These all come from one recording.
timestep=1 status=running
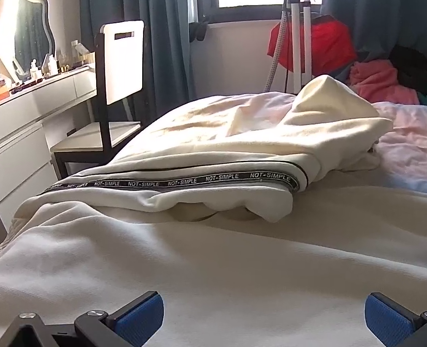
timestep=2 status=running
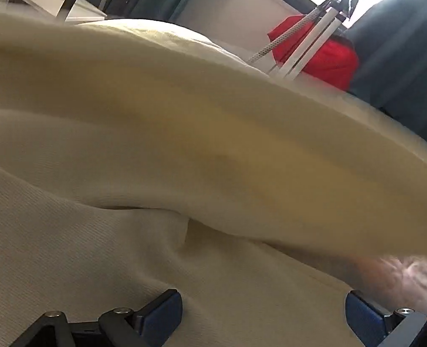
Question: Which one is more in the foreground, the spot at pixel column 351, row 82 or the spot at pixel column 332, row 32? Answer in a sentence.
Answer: It looks like the spot at pixel column 332, row 32 is nearer.

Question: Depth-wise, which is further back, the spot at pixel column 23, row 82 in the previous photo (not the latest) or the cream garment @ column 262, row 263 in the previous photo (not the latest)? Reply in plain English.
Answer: The spot at pixel column 23, row 82 in the previous photo (not the latest).

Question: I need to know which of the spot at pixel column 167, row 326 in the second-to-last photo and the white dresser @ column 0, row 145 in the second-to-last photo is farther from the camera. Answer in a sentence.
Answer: It would be the white dresser @ column 0, row 145 in the second-to-last photo.

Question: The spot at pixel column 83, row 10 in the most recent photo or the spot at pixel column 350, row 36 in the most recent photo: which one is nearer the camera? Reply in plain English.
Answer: The spot at pixel column 83, row 10 in the most recent photo, by the look of it.

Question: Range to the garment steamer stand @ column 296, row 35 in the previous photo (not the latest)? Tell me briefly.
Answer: Depth: 114.5 cm.

